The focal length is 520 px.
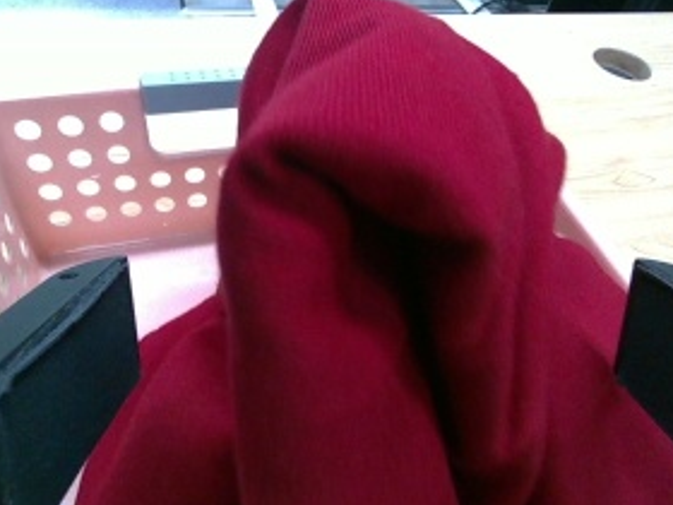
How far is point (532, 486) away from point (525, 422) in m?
0.017

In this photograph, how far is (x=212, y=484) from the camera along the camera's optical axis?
85mm

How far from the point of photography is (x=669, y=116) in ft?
1.287

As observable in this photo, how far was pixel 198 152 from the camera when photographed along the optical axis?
22.7 centimetres

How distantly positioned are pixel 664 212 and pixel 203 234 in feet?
0.904

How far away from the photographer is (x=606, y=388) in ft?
0.284

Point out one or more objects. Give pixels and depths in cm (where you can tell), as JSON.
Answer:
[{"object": "basket wall", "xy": [66, 174], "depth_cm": 21.2}, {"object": "red cloth", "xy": [388, 198]}]

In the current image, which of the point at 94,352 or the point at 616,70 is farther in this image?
the point at 616,70

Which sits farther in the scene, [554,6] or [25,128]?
[554,6]

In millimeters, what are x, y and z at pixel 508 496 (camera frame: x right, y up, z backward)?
(25, -35, -76)

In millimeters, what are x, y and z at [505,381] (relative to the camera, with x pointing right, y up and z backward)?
(21, -16, -67)

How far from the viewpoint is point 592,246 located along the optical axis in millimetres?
173

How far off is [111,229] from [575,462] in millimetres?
214

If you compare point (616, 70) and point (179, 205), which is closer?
point (179, 205)

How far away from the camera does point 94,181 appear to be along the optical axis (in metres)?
0.219

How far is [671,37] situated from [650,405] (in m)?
0.525

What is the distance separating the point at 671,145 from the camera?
14.49 inches

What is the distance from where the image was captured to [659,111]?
0.394 metres
